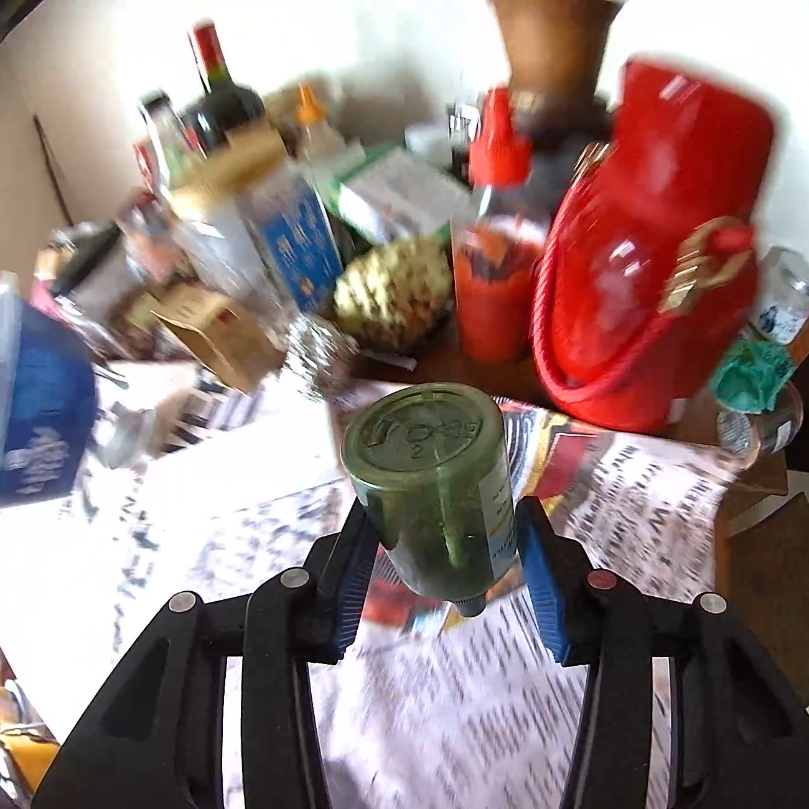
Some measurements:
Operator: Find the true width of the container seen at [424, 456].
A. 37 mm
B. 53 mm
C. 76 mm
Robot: A
